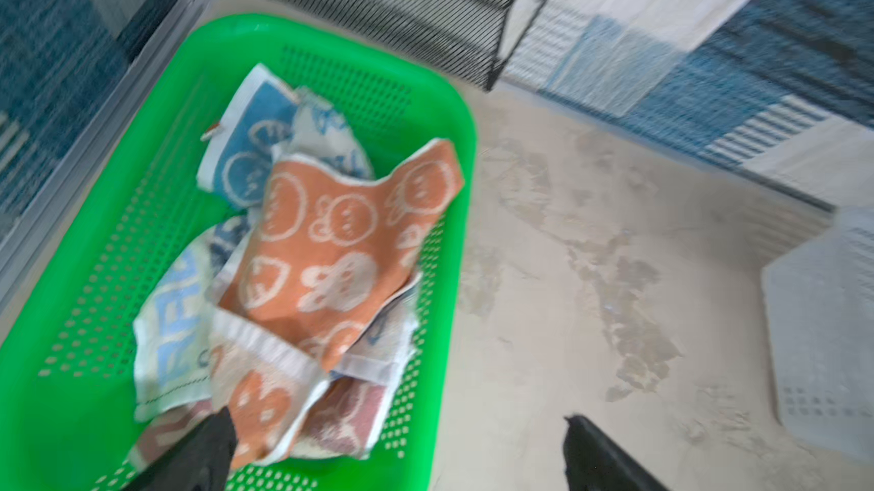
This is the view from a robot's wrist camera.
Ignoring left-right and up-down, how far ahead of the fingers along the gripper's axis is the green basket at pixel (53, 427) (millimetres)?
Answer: 83
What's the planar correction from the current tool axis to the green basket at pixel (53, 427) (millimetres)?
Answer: left 213, then down 106
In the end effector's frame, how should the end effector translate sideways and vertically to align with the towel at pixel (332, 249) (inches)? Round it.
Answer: left 2, then down 2
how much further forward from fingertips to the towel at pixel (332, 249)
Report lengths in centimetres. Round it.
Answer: 19
